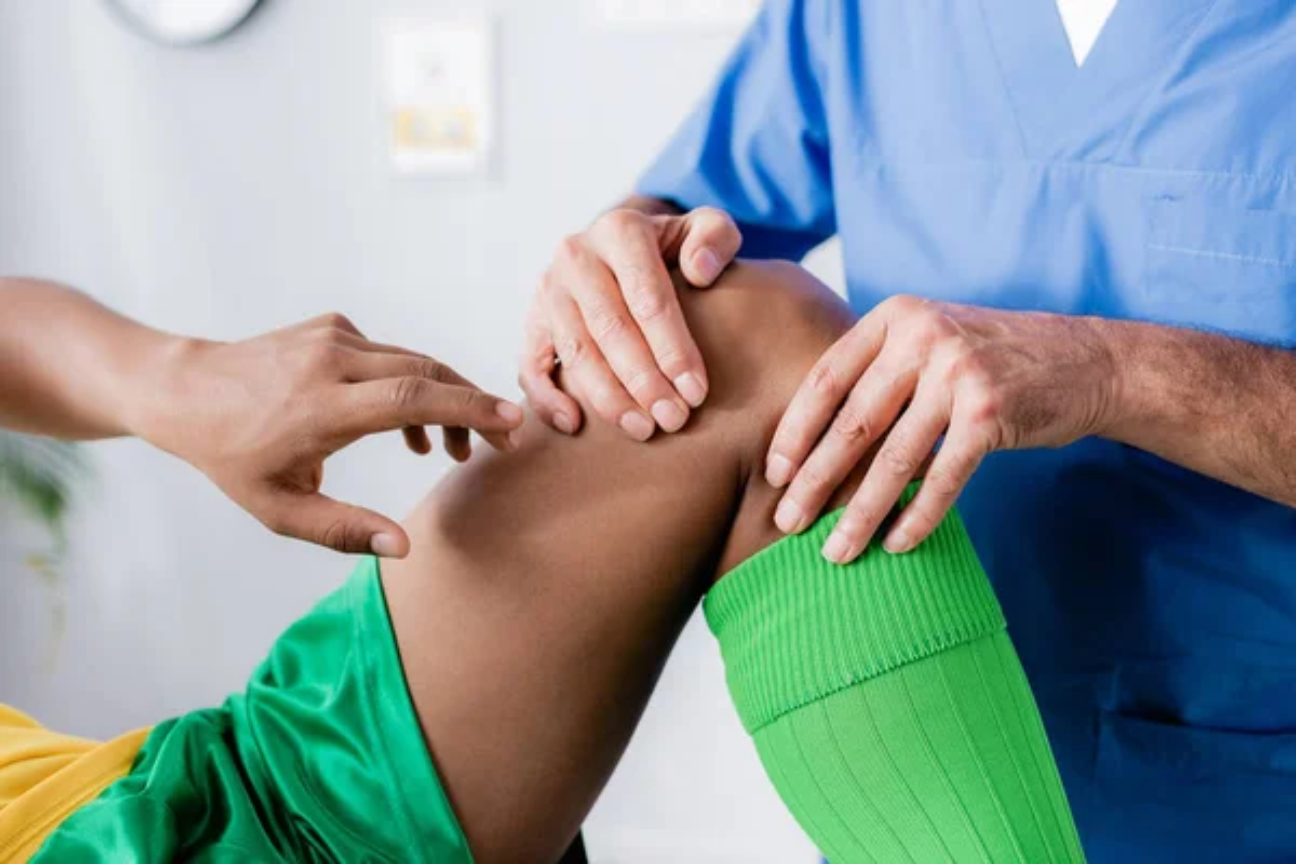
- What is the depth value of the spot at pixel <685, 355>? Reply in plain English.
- Maybe 35.0 in.
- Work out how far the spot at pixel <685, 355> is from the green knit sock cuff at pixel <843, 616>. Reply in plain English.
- Close to 5.5 in.
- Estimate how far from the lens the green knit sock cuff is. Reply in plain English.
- That's 33.2 in.
